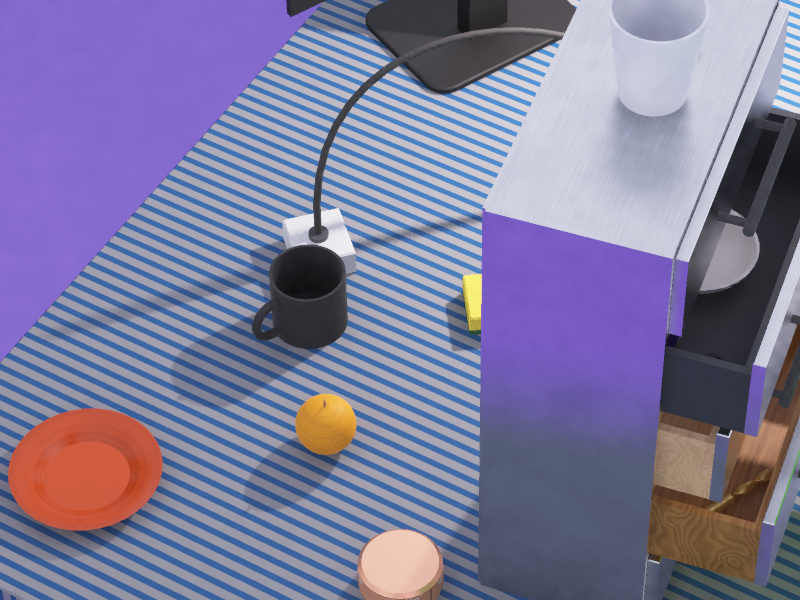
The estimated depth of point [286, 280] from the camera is 2.97 m.
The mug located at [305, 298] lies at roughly 2.99 m from the camera.
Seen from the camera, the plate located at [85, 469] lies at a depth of 2.84 m.
